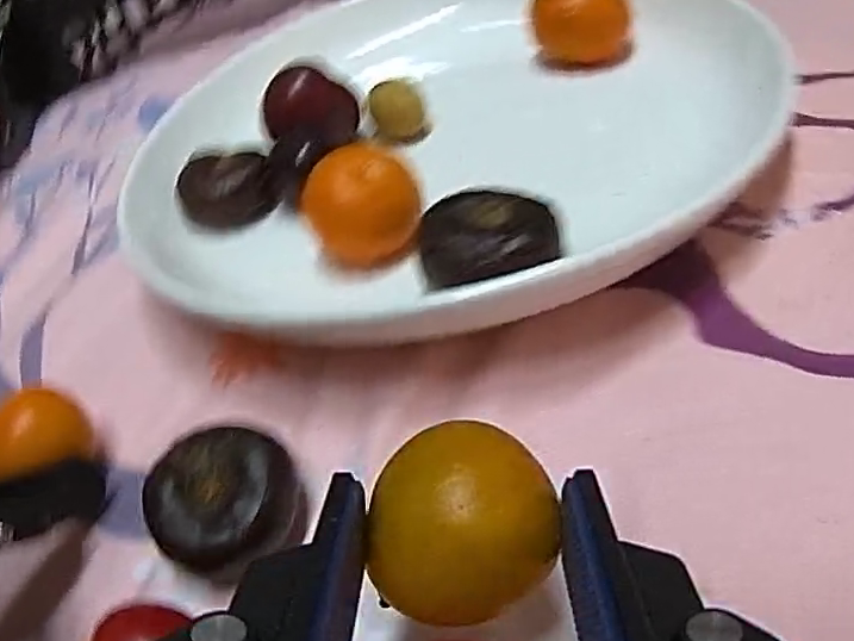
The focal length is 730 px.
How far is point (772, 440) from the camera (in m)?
0.16
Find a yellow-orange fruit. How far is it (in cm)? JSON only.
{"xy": [463, 521], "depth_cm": 11.6}
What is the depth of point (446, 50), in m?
0.34
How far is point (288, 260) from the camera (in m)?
0.25
